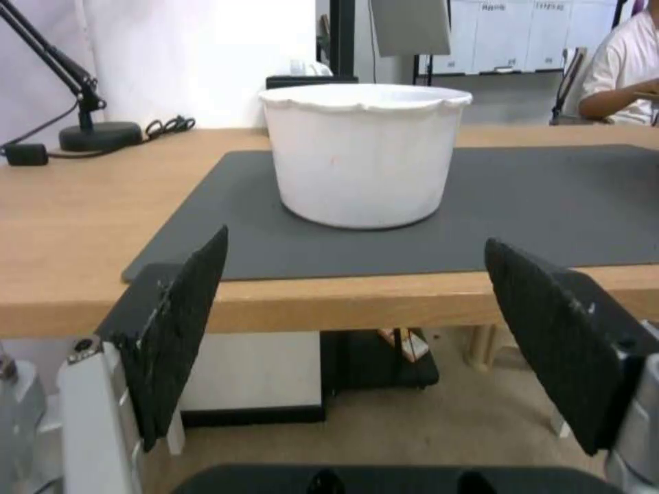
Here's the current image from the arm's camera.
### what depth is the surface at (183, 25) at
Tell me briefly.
Around 0.803 meters.

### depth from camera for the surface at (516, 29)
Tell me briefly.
The surface at (516, 29) sits about 2.731 meters away.

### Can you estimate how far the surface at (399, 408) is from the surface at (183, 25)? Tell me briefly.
That's roughly 1.124 meters.

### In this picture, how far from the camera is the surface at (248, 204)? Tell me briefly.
The depth is 0.418 meters.

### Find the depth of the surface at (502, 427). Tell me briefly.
Roughly 1.155 meters.

